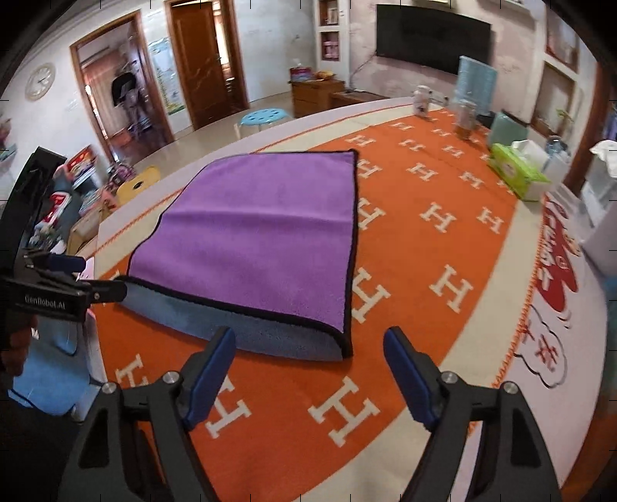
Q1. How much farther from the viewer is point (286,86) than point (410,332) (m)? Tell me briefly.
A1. 2.81 metres farther.

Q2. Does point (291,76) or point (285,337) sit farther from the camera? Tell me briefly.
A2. Point (291,76) is the farther one.

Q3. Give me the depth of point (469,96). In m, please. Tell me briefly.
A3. Point (469,96) sits about 0.46 metres away.

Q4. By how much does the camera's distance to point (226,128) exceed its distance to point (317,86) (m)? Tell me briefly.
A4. Something like 0.56 metres.

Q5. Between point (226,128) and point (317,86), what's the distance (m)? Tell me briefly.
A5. Estimated: 1.24 metres.

